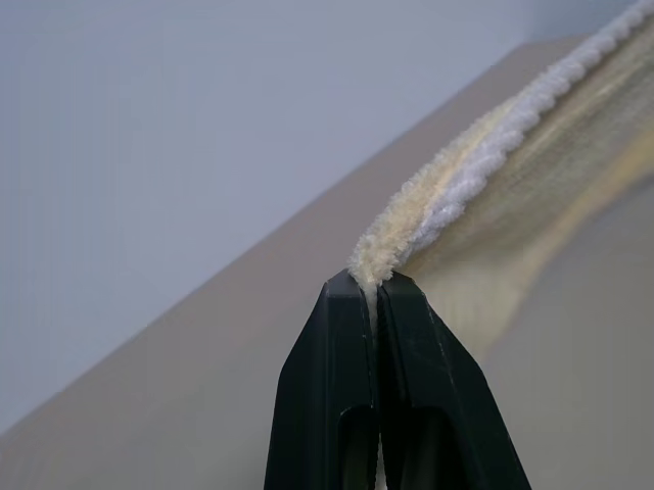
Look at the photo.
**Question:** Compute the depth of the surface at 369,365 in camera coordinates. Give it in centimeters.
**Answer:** approximately 6 cm

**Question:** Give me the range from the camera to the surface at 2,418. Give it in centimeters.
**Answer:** approximately 54 cm

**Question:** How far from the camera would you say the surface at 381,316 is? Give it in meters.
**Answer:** approximately 0.08 m

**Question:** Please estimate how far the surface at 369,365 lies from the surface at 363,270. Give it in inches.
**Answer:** approximately 1 in

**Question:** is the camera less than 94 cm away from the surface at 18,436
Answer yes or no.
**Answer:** yes

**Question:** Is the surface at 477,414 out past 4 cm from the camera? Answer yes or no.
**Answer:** yes

